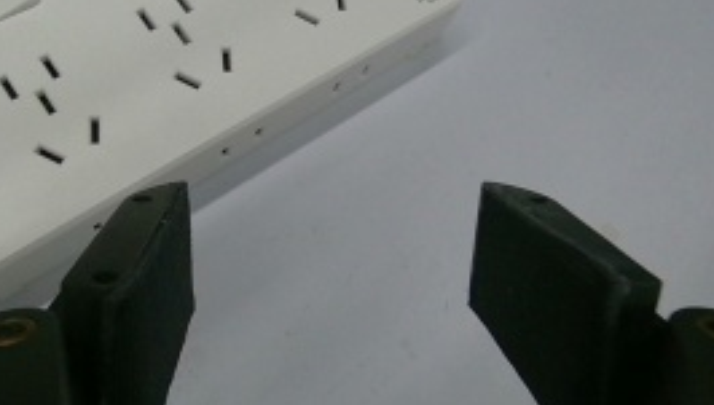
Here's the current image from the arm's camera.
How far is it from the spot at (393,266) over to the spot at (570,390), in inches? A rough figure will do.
4
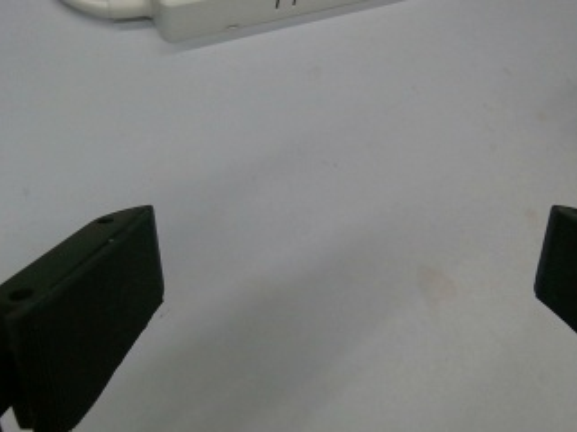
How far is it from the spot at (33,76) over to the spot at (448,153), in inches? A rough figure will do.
9
